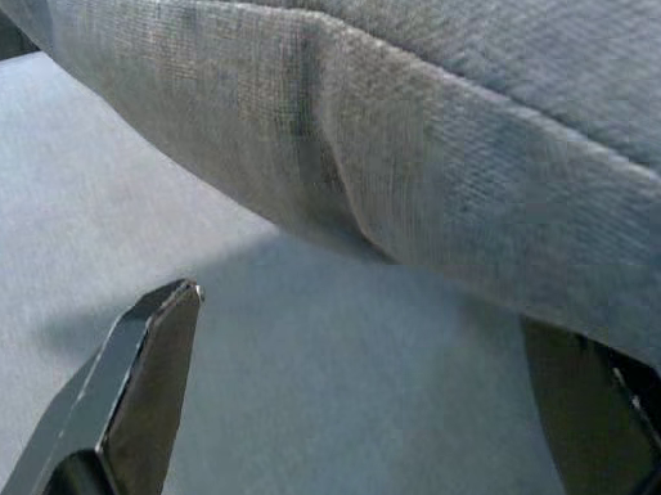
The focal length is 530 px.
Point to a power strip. Power strip not visible
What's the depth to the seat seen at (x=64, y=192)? 361 mm
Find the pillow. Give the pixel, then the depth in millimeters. (x=423, y=103), 71 mm
